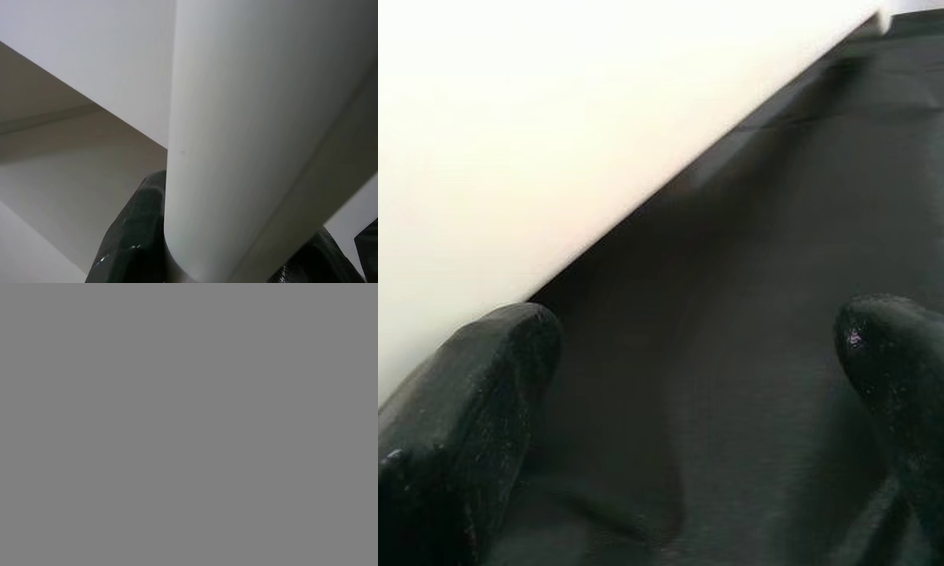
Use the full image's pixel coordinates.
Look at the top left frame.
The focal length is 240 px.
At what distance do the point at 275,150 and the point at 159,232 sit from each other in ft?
0.11

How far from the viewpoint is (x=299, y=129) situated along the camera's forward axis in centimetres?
5.0

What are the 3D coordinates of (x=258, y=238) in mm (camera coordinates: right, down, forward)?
(18, 26, 65)

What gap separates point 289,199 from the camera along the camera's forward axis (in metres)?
0.06

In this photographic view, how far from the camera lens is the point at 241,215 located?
0.206 ft

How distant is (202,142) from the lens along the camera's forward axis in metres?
0.06

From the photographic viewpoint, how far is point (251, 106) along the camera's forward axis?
0.05 meters

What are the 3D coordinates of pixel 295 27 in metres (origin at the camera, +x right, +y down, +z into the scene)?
(0.019, -0.021, 0.045)

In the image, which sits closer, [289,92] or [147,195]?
[289,92]

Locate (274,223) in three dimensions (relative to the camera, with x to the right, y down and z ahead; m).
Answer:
(0.021, 0.021, 0.063)

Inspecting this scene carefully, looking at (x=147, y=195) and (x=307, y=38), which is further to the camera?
(x=147, y=195)

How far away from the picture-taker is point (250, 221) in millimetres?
63

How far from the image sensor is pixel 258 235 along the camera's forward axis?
0.07 meters

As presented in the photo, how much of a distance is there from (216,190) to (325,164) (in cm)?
2.6

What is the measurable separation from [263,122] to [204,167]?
0.065ft

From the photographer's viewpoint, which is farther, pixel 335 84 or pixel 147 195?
pixel 147 195

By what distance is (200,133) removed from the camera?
6.3 centimetres

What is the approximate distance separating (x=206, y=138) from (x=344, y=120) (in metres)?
0.03

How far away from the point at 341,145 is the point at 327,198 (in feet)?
0.05

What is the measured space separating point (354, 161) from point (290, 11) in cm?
3.6

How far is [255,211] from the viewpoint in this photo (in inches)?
2.41
